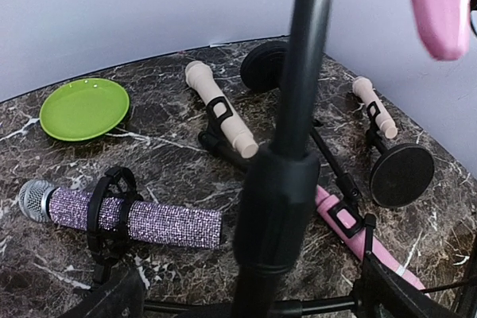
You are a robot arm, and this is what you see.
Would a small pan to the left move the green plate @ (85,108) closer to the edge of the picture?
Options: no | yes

no

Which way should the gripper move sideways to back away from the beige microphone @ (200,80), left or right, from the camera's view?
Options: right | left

right

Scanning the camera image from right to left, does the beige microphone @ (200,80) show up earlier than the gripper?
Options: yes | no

no

